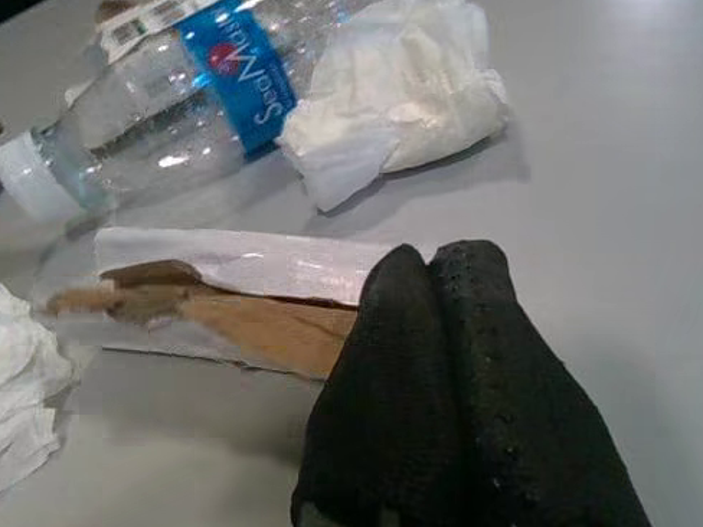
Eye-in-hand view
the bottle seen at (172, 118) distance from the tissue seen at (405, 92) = 8.5 cm
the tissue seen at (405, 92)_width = 6.7 cm
